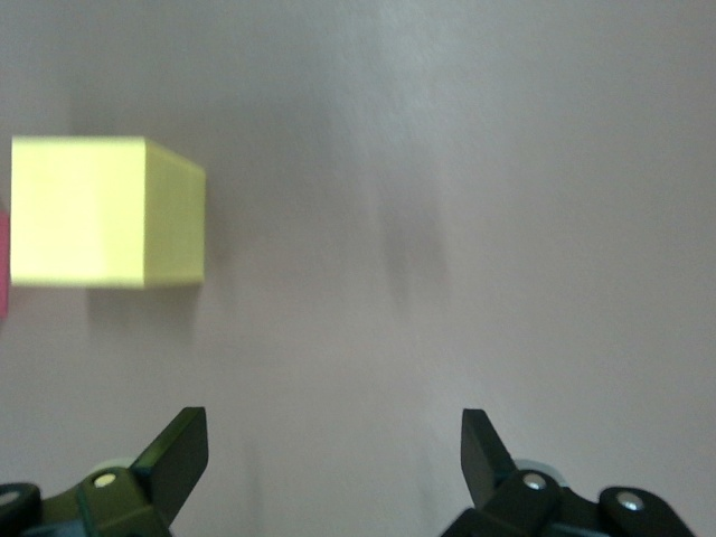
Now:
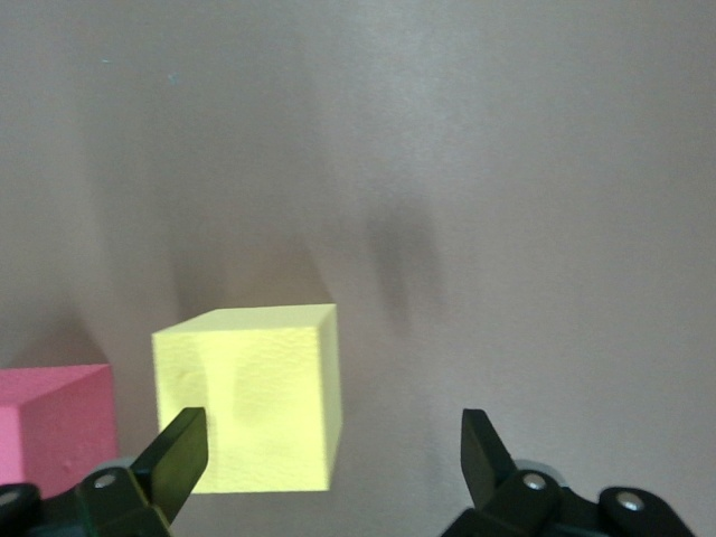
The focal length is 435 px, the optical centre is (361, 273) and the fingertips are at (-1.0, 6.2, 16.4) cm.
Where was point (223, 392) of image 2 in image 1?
[66, 196]
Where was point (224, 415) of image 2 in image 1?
[65, 216]
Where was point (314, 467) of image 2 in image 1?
[135, 264]
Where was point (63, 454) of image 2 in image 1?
out of view
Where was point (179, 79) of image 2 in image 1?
out of view
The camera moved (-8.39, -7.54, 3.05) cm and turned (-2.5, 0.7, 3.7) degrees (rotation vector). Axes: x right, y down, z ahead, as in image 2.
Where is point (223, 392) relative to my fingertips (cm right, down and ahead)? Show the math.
Match in image 1: (66, 196)
Lens distortion: small
Corrected for the turn = (66, 196) rotated by (2.5, -0.7, -3.7) degrees = (51, 195)
Shift in y = 195 − 392 = -197 px
Pixels from centre = 195 − 273 = -78 px
Depth = (focal length × move down − pixels from centre × move ahead) / shift = (435 × (-7.54) − (-78) × 3.05) / (-197) = (-3279.9 − (-237.9)) / (-197) = -3042 / (-197) = 15.4 cm
Right of the camera = (x − centre x) × depth / focal length = (223 − 361) × 15.4 / 435 = -4.9 cm
Down from the camera = (y − centre y) × depth / focal length = (392 − 273) × 15.4 / 435 = 4.2 cm
Offset = (right, down, depth) − fingertips = (-4.9, 4.2, 15.4) − (-1.0, 6.2, 16.4) = (-3.9, -2.0, -1.0) cm
Would closing now pinch that exact spot? no
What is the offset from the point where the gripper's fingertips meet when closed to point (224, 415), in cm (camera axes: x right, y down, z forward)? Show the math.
Match in image 1: (65, 216)
Lens distortion: small
Corrected for the turn = (65, 216) rotated by (2.5, -0.7, -3.7) degrees = (52, 216)
Shift in y = 216 − 415 = -199 px
Pixels from centre = 216 − 273 = -57 px
Depth = (focal length × move down − pixels from centre × move ahead) / shift = (435 × (-7.54) − (-57) × 3.05) / (-199) = (-3279.9 − (-173.85)) / (-199) = -3106.05 / (-199) = 15.6 cm
Right of the camera = (x − centre x) × depth / focal length = (224 − 361) × 15.6 / 435 = -4.9 cm
Down from the camera = (y − centre y) × depth / focal length = (415 − 273) × 15.6 / 435 = 5.1 cm
Offset = (right, down, depth) − fingertips = (-4.9, 5.1, 15.6) − (-1.0, 6.2, 16.4) = (-3.9, -1.1, -0.8) cm
Would closing now pinch that exact spot? maybe
